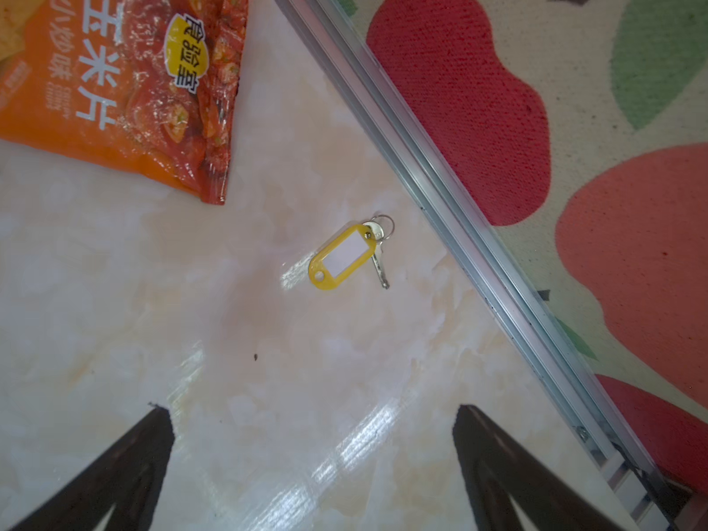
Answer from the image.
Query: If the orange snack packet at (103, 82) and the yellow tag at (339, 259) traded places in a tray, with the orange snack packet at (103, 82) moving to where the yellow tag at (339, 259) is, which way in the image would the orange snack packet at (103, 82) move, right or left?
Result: right
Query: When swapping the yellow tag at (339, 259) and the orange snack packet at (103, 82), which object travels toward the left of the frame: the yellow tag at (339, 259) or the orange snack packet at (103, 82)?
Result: the yellow tag
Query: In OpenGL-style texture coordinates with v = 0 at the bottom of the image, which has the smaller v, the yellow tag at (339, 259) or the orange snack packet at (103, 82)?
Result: the yellow tag
